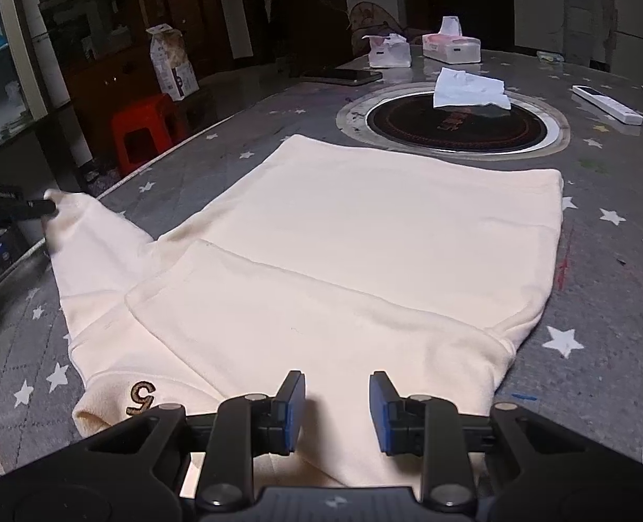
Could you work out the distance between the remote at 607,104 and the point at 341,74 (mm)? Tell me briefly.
Just about 485 mm.

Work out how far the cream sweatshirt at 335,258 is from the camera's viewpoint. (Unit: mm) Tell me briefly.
Its depth is about 259 mm.

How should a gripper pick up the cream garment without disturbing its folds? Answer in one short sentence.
Pinch it gently through all the folded layers, then lift slowly while supporting it from below.

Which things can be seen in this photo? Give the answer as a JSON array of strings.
["cream garment", "table covering with white stars", "round black panel with a metallic rim", "sheet of white tissue", "two tissue packs", "red stool", "white bag with printing", "flat dark object", "white rectangular object", "black gripper jaws"]

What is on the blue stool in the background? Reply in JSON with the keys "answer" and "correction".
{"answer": null, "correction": "The stool in the background is red, not blue."}

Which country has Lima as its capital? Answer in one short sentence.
Lima is the capital of Peru.

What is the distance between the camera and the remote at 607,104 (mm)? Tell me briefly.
Roughly 452 mm from the viewpoint.

